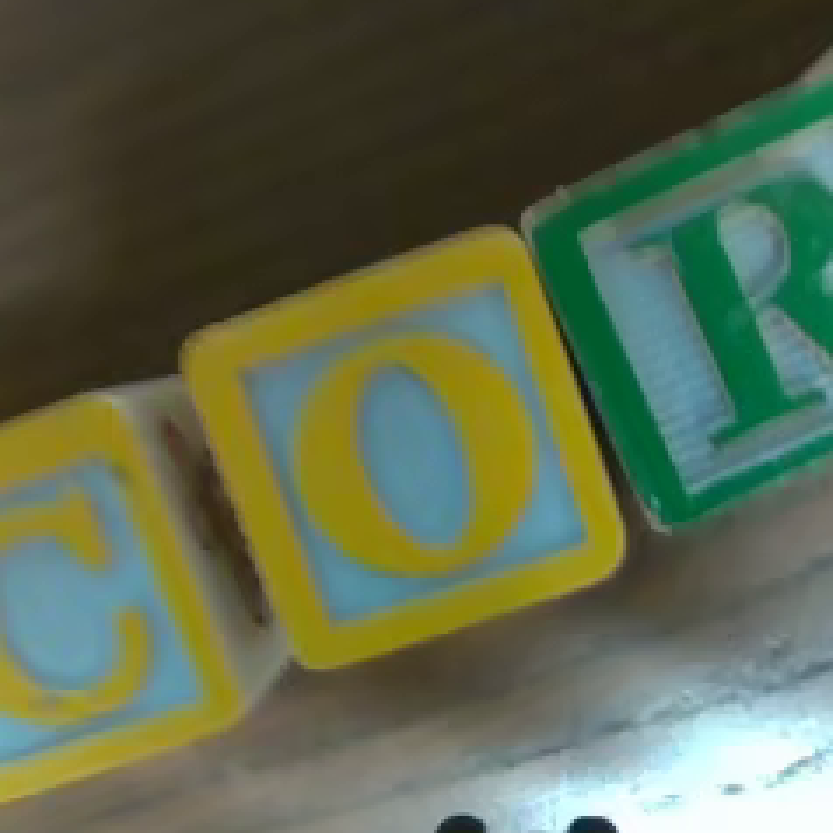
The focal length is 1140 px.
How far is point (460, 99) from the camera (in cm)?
11.7
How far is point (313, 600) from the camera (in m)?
0.094
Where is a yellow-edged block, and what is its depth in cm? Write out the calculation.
Location: (383, 390)
Opposite edges: (344, 280), (470, 626)
Apparent size = sqrt((470 - 344)**2 + (626 - 280)**2) = 368 px
Physical size ~ 3.0 cm
Depth = focal length * physical size / apparent size = 1140 * 3.0 / 368 = 9.3 cm
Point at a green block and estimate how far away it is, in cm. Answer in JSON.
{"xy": [757, 288], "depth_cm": 8.9}
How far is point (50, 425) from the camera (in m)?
0.093
